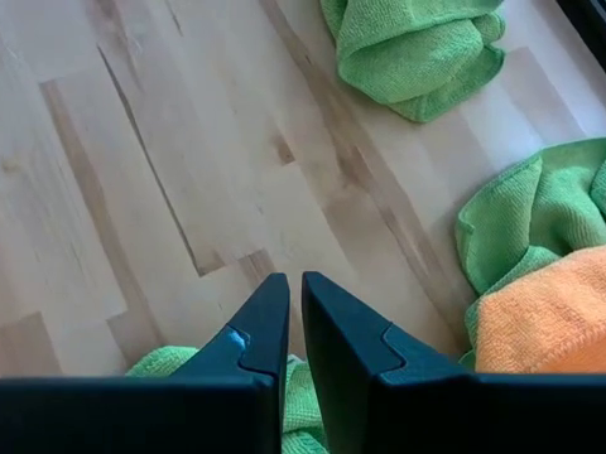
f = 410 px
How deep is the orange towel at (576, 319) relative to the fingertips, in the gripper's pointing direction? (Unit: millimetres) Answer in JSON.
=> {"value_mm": 77}
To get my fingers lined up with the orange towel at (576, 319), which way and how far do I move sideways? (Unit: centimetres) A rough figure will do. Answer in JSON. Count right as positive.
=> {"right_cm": 14}
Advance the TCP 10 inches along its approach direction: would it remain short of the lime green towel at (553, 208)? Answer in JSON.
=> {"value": false}
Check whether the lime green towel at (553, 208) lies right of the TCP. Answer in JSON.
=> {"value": true}
